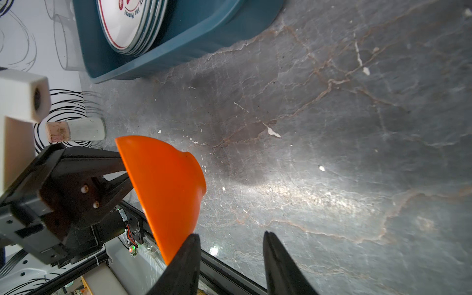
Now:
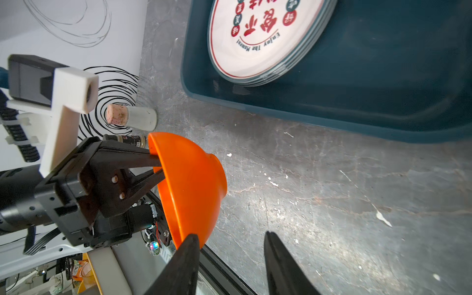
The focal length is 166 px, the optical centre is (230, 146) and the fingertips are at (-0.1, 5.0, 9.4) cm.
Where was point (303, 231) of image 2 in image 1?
[225, 176]
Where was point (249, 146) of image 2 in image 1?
[170, 115]
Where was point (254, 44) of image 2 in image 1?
[135, 7]
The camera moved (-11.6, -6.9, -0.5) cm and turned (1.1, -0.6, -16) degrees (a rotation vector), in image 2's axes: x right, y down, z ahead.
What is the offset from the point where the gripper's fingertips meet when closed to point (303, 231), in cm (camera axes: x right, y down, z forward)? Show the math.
Match in image 1: (225, 176)
Lens distortion: small
With the camera's turn undone = (225, 176) rotated by (-1.1, 0.6, 16) degrees = (218, 177)
Disparity in x = 218 - 303 = -85 px
Pixels from centre = 218 - 230 = -12 px
Depth = (focal length · move right - pixels from centre · move ahead) / disparity = (166 · (-11.6) - (-12) · (-0.5)) / (-85) = (-1925.6 - 6) / (-85) = -1931.6 / (-85) = 22.7 cm
Right of the camera ≈ 10.1 cm
Down from the camera ≈ 11.0 cm
From the fingertips = (right, down, depth) - fingertips = (10.1, 11.0, 22.7) - (-0.1, 5.0, 9.4) = (10.2, 6.0, 13.3) cm
Between the fingers? no
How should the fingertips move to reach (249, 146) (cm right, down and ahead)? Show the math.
Match in image 1: (170, 115)
Lens distortion: small
With the camera's turn undone = (170, 115) rotated by (-1.1, 0.6, 16) degrees = (183, 103)
Disparity in x = 183 - 249 = -66 px
Pixels from centre = 183 - 230 = -47 px
Depth = (focal length · move right - pixels from centre · move ahead) / disparity = (166 · (-11.6) - (-47) · (-0.5)) / (-66) = (-1925.6 - 23.5) / (-66) = -1949.1 / (-66) = 29.5 cm
Right of the camera = (x - centre x) · depth / focal length = (249 - 230) · 29.5 / 166 = 3.4 cm
Down from the camera = (y - centre y) · depth / focal length = (146 - 146) · 29.5 / 166 = 0.0 cm
From the fingertips = (right, down, depth) - fingertips = (3.4, 0.0, 29.5) - (-0.1, 5.0, 9.4) = (3.5, -5.0, 20.1) cm
Between the fingers? no
